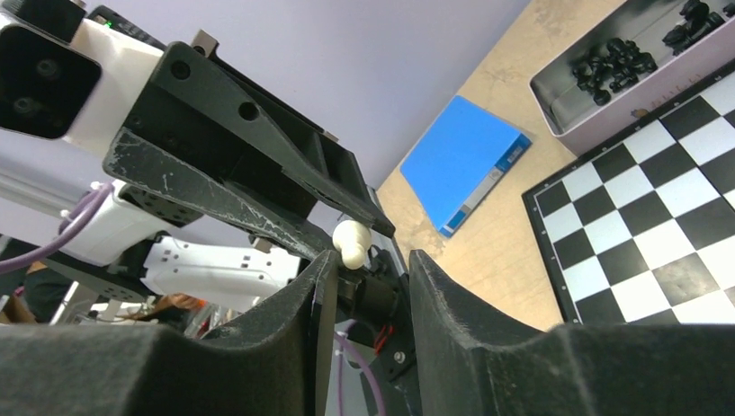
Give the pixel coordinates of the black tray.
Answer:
(564, 129)

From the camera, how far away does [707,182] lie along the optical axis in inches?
11.18

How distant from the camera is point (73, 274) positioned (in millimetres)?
441

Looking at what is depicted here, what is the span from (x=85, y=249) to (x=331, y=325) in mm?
414

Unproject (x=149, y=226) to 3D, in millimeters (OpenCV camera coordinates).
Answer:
(-206, 18, 374)

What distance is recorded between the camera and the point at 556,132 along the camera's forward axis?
397 mm

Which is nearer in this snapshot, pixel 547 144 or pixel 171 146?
pixel 171 146

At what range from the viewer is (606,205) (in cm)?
34.2

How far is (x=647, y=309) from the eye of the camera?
0.28m

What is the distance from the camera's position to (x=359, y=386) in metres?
0.52

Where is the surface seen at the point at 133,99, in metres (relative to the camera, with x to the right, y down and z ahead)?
(-0.109, -0.051, 0.185)

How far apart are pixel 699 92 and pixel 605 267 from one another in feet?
0.55

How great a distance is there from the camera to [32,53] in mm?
154

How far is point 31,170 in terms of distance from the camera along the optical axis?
64.1 cm

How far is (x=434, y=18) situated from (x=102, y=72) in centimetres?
55.6

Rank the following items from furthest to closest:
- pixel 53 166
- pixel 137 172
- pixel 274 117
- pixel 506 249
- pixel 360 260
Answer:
1. pixel 53 166
2. pixel 506 249
3. pixel 274 117
4. pixel 137 172
5. pixel 360 260

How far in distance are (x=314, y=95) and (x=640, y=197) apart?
1.624 feet
